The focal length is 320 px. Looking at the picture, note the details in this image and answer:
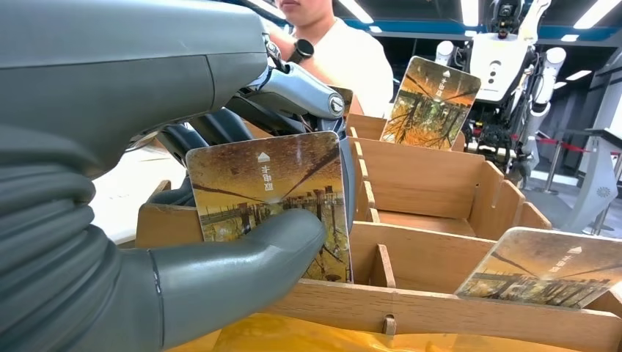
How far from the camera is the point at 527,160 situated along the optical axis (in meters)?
1.733
